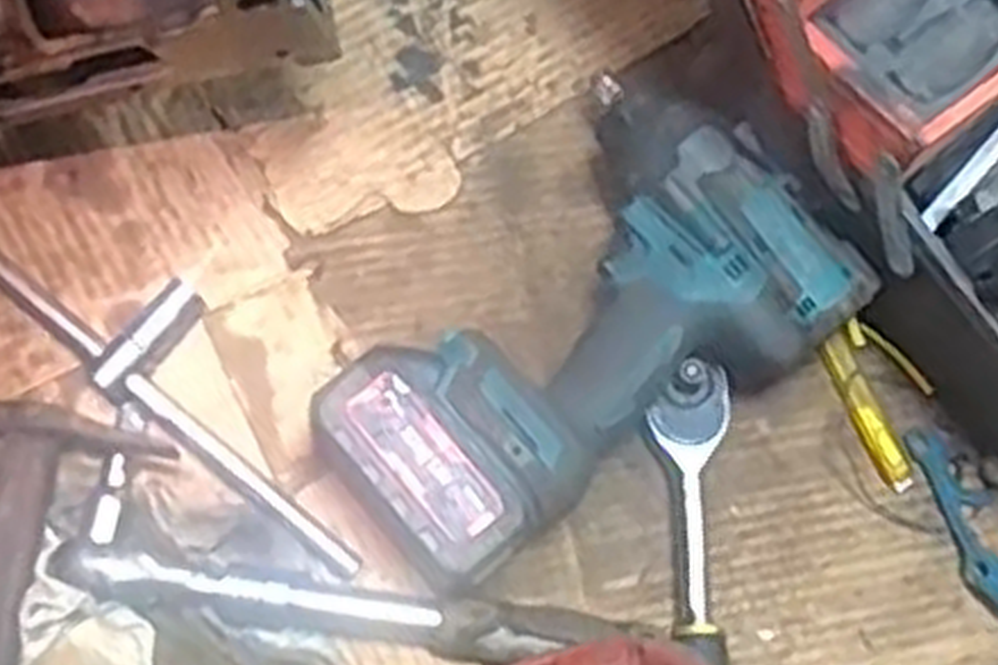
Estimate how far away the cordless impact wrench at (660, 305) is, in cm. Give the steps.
Edges: (378, 520), (774, 163)
Real size across the view ~ 26.5 cm
Apparent size = sqrt((774 - 378)**2 + (520 - 163)**2) = 533 px
Focal length ~ 1320 px
Depth = focal length * real size / apparent size = 1320 * 26.5 / 533 = 65.6 cm
